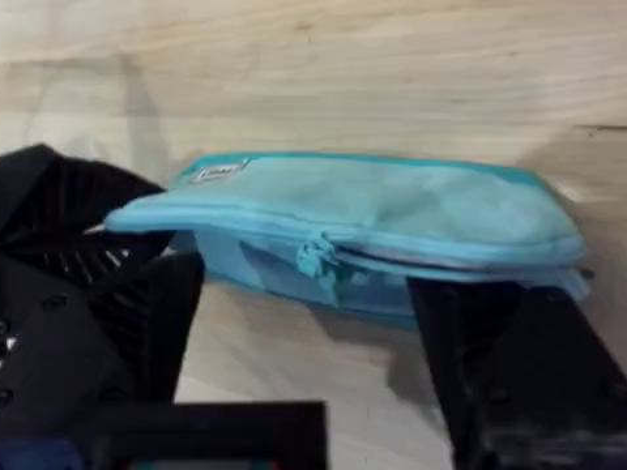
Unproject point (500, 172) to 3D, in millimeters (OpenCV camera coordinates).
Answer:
(86, -29, 221)

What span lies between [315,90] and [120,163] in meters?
0.175

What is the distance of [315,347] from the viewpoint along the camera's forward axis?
292mm

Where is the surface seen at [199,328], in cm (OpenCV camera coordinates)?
(-8.1, 6.6, 33.5)

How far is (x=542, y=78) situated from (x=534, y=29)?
2.4cm

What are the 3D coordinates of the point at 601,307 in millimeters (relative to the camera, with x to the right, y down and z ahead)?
(131, 33, 221)

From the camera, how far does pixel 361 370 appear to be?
27.8cm

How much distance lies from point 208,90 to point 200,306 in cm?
14.9

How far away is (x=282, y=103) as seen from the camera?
0.296m

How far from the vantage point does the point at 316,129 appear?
28.6 centimetres

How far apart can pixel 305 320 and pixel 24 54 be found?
1.175ft

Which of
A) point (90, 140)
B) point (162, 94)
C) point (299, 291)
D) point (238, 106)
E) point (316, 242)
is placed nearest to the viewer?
point (316, 242)

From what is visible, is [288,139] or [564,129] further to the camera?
[288,139]

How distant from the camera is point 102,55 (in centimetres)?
37.2

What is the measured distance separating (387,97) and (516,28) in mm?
70

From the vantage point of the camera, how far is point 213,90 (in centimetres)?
32.1

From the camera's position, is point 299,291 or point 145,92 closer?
point 299,291

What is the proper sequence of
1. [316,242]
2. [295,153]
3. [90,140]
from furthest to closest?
[90,140] → [295,153] → [316,242]

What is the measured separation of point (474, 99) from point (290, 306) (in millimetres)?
158

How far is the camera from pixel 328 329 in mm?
287

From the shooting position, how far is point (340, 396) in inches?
11.23

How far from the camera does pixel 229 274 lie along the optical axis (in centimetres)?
27.2

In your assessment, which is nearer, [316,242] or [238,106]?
[316,242]
